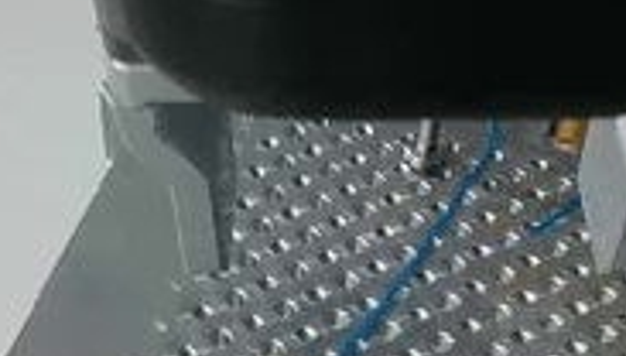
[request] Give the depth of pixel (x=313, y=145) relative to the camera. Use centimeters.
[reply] 46.7 cm
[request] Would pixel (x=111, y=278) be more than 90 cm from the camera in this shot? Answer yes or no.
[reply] no
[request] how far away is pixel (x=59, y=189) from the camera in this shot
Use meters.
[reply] 1.431 m
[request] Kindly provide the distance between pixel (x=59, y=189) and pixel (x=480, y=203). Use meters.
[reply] 1.069 m
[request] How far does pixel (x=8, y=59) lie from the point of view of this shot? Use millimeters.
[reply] 1621 mm
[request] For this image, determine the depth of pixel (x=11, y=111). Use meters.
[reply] 1.537 m
